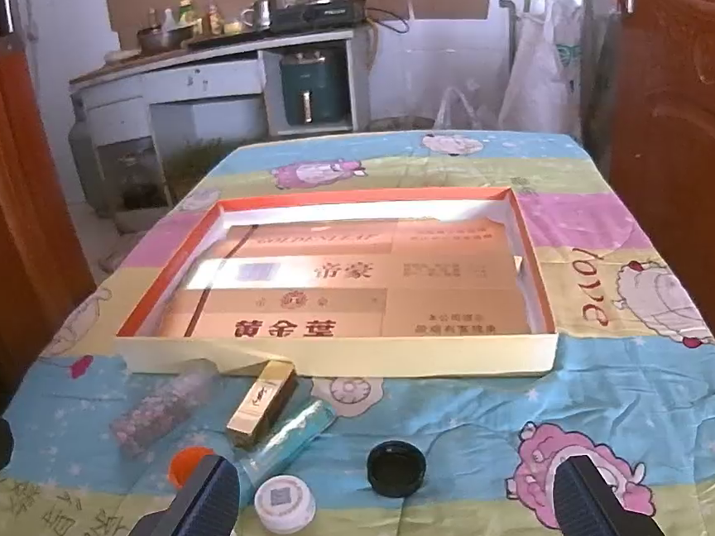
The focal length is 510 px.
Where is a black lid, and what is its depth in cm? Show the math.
Pixel: (398, 463)
Endpoints: (367, 469), (424, 469)
Apparent size = 424 − 367 = 57 px
True size ≈ 2.9 cm
Depth = focal length × true size / apparent size = 510 × 2.9 / 57 = 25.9 cm
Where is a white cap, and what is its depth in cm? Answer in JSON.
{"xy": [283, 501], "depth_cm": 23.9}
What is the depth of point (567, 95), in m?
1.411
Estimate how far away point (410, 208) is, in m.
0.491
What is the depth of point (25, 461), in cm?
26.6
